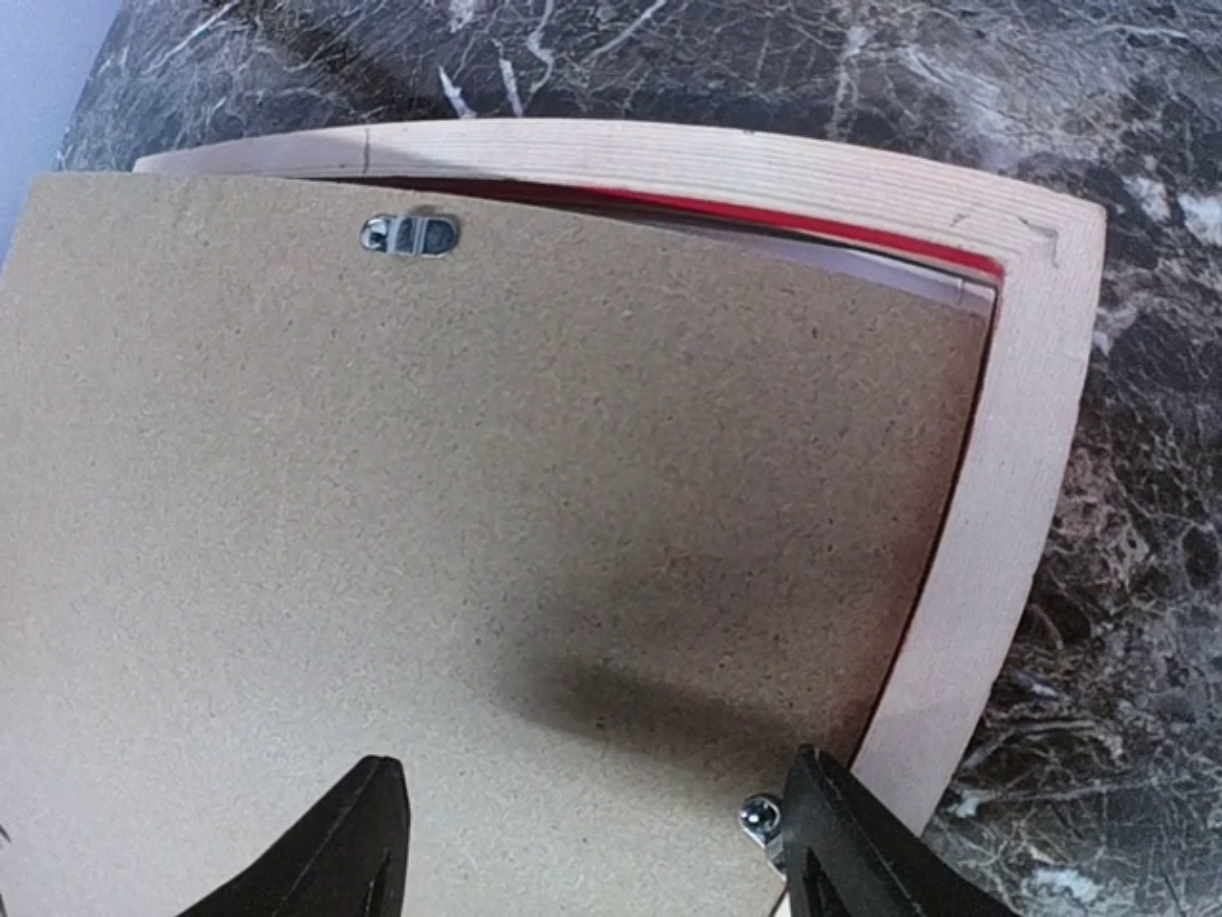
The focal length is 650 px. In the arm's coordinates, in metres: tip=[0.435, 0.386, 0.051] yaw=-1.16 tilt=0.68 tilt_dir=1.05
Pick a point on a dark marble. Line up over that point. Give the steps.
Dark marble: pixel (1083, 801)
Where the gripper would land: (625, 767)
Offset right in the image: about 0.084 m
Offset up in the image: about -0.013 m
Image right, in the arm's axes = (cos(yaw), sin(yaw)) = (cos(-1.16), sin(-1.16)) = (0.399, -0.917)
Image up, in the arm's axes = (-sin(yaw), cos(yaw)) = (0.917, 0.399)
Move = offset right * image right + offset up * image up = 0.084 * (0.399, -0.917) + (-0.013) * (0.917, 0.399) = (0.022, -0.082) m
Goal = tip + move = (0.435, 0.386) + (0.022, -0.082) = (0.457, 0.304) m
Distance to move = sqrt(0.022^2 + (-0.082)^2) = 0.085 m
Lined up before moving (within 0.02 m)? 0.085 >= 0.02, so no
